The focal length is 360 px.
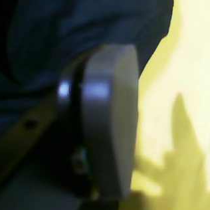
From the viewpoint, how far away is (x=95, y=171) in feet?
0.301

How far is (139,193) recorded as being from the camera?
26.1 cm

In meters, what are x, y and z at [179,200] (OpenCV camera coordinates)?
(0.056, 0.072, 0.272)

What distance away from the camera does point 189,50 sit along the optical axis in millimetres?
259

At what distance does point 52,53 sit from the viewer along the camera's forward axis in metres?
0.232

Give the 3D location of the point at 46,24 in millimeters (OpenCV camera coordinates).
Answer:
(-33, -49, 229)

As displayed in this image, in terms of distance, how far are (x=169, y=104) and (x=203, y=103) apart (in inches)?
1.12

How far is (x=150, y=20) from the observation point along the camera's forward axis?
24.5cm

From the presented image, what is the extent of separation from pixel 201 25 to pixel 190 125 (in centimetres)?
7.5

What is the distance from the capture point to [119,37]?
241 mm

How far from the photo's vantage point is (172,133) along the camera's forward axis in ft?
0.864

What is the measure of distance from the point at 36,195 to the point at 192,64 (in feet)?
0.669

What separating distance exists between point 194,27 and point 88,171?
0.635 feet

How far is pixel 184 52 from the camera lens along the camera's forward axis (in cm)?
25.8

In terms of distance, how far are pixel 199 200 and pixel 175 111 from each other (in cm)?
7.4

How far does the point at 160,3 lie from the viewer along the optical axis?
24.6cm

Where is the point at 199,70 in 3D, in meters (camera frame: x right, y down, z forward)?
(0.070, -0.025, 0.263)

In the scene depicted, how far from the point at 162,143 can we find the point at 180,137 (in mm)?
15
